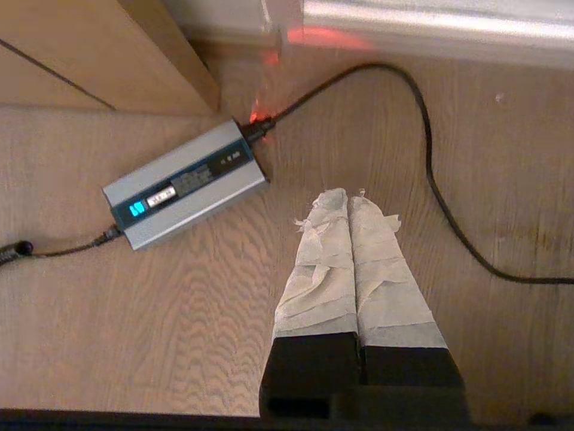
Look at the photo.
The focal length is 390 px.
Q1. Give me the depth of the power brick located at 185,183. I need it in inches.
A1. About 22.0 inches.

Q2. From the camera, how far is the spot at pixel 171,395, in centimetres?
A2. About 60.0 centimetres.

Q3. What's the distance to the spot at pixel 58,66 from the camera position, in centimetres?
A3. About 44.2 centimetres.

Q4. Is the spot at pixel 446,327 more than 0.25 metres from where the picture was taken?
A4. Yes.

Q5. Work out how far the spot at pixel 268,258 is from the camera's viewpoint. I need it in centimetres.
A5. About 59.6 centimetres.

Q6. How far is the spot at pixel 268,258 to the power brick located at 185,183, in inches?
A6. About 6.5 inches.

